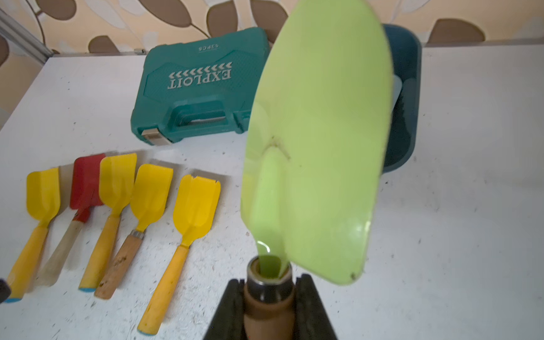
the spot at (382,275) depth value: 0.278 m
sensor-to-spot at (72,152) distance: 0.417 m
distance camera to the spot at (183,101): 0.355 m
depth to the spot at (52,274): 0.293 m
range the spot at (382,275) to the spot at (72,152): 0.590 m
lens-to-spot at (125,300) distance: 0.302 m
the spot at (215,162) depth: 0.367 m
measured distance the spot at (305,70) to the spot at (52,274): 0.431 m
